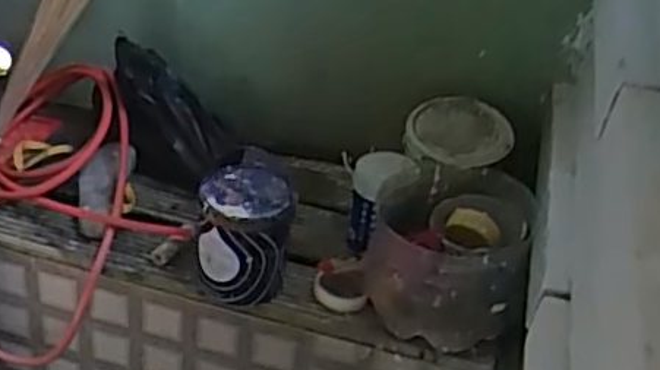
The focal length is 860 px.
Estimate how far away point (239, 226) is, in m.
1.329
